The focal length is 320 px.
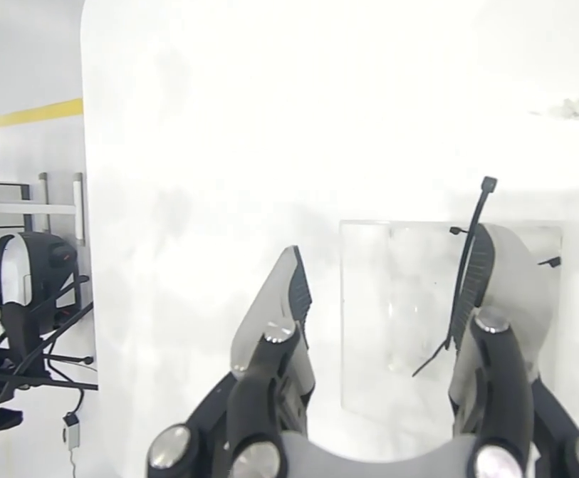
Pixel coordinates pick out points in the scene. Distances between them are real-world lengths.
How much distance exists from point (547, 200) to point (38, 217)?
3.497 m

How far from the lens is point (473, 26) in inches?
5.34

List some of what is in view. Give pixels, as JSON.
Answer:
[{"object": "clear plastic tray", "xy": [388, 335]}]

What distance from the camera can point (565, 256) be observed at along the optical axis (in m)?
0.109

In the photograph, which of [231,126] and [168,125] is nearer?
[231,126]

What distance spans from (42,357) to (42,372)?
0.296 ft

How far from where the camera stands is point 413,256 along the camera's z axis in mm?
162

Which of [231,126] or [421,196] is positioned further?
[231,126]

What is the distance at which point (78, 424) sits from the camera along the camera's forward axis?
300.0 centimetres

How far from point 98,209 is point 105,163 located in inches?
2.29

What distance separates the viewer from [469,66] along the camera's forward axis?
0.450 ft

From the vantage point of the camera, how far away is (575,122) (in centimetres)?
10.6

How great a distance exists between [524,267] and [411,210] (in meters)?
0.089

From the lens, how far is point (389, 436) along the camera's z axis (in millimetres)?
177

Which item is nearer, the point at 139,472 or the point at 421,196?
the point at 421,196

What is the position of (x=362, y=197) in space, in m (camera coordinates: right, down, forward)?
(0.045, -0.025, 0.186)

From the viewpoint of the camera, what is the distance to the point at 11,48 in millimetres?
3273

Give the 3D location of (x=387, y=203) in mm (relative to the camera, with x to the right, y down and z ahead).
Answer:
(56, -20, 173)
